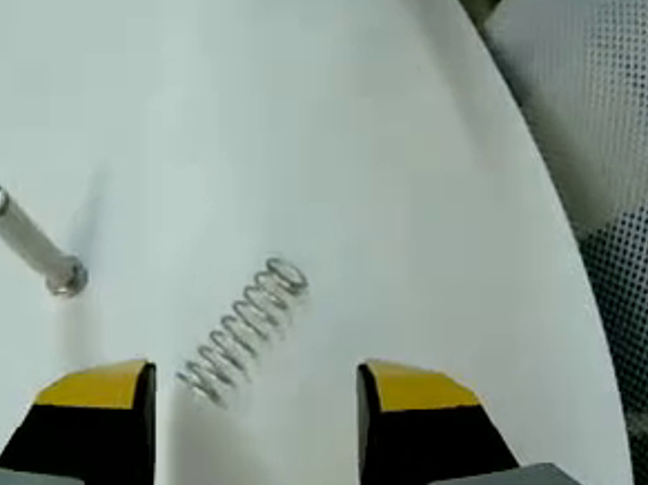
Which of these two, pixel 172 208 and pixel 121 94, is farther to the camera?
pixel 121 94

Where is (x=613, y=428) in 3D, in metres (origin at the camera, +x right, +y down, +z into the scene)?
(0.112, 0.074, 0.146)

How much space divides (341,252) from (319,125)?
6.1 cm

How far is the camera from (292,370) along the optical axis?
154mm

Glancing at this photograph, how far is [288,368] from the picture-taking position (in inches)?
6.07

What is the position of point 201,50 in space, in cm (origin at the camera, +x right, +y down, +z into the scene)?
(-6.1, -9.8, 22.1)

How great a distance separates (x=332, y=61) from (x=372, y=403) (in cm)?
17.2

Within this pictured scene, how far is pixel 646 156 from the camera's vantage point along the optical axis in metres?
0.17

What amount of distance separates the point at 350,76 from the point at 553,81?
10.5 centimetres

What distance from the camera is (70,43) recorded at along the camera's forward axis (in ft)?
0.73

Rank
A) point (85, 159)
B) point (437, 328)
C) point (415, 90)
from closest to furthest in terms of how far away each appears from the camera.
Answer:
1. point (437, 328)
2. point (85, 159)
3. point (415, 90)

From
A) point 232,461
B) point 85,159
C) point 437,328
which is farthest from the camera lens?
point 85,159

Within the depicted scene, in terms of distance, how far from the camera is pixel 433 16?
24.0cm

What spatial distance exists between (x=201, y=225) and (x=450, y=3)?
0.20 metres

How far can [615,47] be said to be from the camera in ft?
0.57

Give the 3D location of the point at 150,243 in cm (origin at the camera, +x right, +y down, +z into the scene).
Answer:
(-6.5, 0.1, 17.1)

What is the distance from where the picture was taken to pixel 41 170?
0.601ft

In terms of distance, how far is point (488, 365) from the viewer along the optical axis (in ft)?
0.52

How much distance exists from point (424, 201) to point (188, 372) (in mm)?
109

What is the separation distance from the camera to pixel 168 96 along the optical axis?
0.674 ft

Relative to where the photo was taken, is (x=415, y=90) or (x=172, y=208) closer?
(x=172, y=208)

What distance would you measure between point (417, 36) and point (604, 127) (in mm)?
109

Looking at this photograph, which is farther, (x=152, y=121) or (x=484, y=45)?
(x=484, y=45)
